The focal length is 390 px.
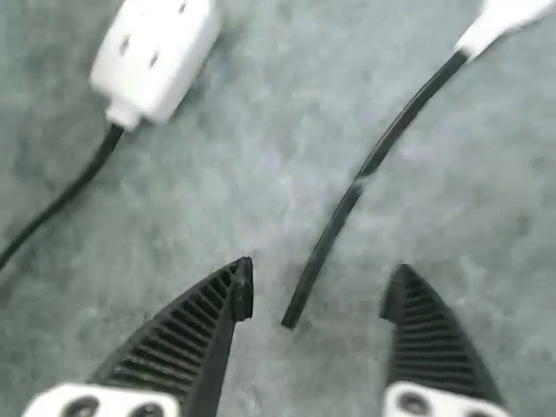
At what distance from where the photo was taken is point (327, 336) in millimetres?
151

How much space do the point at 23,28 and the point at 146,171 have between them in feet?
0.267

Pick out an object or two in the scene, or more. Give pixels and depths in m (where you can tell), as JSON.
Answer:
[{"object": "black cord", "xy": [374, 165]}, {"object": "outlet socket", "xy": [156, 47], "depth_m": 0.141}]

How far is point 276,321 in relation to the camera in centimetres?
15.1

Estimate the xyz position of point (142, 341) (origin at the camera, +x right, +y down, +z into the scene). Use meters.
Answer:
(-0.030, 0.031, 0.089)

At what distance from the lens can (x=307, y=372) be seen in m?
0.150

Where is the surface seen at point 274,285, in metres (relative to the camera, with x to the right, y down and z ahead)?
(0.000, 0.031, 0.152)

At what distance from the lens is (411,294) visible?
114mm

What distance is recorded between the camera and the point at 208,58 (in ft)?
0.527

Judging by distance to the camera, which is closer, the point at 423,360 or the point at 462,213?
the point at 423,360

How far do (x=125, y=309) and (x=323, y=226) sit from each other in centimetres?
8.3

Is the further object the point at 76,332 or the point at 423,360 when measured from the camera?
the point at 76,332

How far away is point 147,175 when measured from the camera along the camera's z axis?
0.156 m

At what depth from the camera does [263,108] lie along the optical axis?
15.8cm

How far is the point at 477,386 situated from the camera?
81mm

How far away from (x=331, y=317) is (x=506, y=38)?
131mm

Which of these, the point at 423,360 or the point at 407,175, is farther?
the point at 407,175

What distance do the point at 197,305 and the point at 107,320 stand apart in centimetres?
6.6
